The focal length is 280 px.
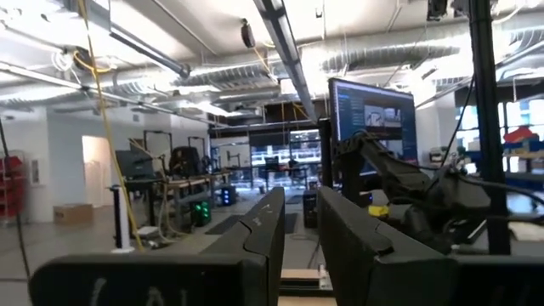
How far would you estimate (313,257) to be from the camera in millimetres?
3068

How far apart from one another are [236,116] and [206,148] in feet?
3.157

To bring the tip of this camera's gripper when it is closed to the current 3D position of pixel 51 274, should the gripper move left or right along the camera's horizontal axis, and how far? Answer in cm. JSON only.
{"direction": "left", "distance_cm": 3.8}

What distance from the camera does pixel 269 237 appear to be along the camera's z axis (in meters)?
0.066

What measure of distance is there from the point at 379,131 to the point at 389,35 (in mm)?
3173

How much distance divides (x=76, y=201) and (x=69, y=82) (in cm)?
225.4

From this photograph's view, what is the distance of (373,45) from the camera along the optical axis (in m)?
3.836

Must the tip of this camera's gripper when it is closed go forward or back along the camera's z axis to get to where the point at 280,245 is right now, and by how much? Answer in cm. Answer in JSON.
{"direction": "back", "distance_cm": 2.7}

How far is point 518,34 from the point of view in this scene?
3.443 meters

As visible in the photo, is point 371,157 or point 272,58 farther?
point 272,58

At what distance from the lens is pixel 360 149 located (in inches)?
25.08

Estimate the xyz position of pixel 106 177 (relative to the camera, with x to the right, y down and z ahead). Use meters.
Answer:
(-3.359, 0.431, 5.474)

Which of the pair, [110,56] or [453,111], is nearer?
[110,56]

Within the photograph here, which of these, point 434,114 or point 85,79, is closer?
point 85,79

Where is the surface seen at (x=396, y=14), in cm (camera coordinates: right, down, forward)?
(157.6, -182.6, 351.0)

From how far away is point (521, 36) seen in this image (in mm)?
3490

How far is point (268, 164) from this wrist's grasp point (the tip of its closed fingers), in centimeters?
577.1

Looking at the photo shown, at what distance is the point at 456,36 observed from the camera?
3.673 metres

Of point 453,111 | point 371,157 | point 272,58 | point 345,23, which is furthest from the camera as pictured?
point 453,111

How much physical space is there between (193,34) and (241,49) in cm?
78.8

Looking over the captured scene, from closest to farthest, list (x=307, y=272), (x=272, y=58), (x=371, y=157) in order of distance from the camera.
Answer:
1. (x=371, y=157)
2. (x=307, y=272)
3. (x=272, y=58)

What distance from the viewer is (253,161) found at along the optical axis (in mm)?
5941

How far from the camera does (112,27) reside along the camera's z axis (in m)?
3.070

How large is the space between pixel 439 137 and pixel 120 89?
5.853 metres

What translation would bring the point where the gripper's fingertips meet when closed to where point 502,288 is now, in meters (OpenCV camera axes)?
(0.019, -0.002, -0.074)

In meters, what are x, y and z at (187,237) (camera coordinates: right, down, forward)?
(-1.285, 1.212, 4.062)

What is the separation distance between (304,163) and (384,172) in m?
5.305
